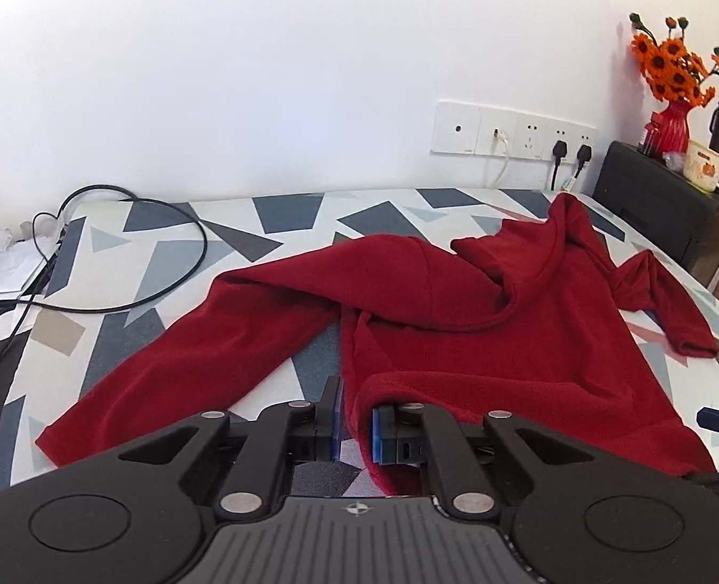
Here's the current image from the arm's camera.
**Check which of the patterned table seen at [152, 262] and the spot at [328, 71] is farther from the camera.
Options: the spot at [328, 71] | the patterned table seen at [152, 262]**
the spot at [328, 71]

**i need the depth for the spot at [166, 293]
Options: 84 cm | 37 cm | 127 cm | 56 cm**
37 cm

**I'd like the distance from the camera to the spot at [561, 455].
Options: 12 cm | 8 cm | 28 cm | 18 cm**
8 cm

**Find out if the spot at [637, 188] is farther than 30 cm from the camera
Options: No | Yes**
Yes

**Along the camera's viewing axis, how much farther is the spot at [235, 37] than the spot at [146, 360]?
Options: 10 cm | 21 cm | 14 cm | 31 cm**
14 cm

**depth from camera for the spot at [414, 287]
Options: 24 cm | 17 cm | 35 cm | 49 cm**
35 cm

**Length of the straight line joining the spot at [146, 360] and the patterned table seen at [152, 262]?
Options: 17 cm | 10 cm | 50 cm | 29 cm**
17 cm

